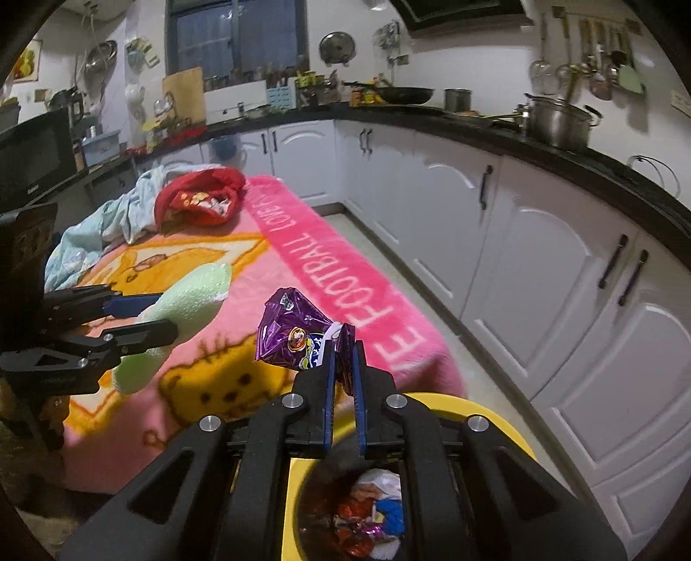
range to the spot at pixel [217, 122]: 156.6 cm
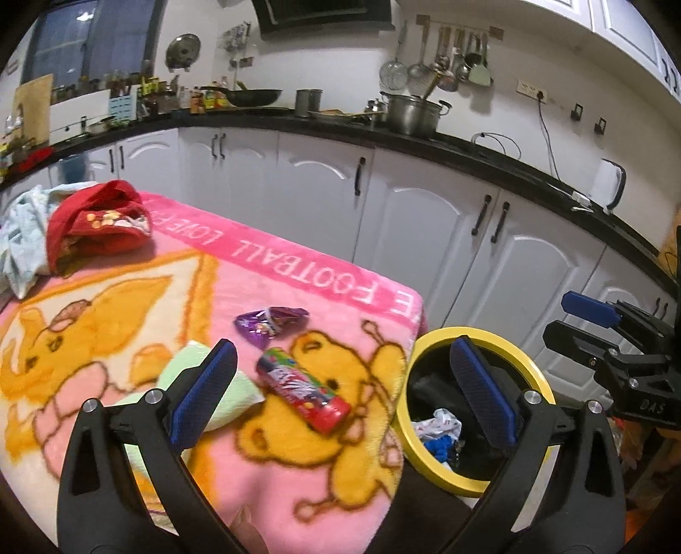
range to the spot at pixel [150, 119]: 121.9 cm
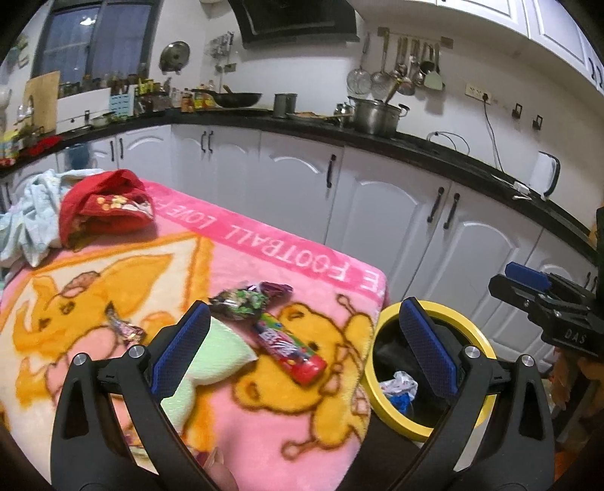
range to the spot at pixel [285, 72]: 127.3 cm
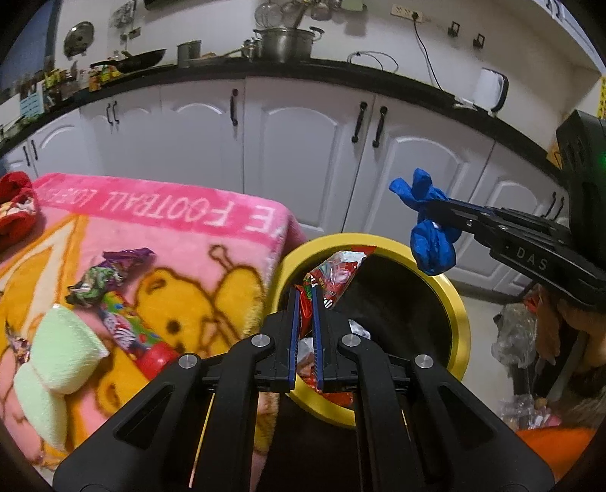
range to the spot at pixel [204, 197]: 30.1 cm
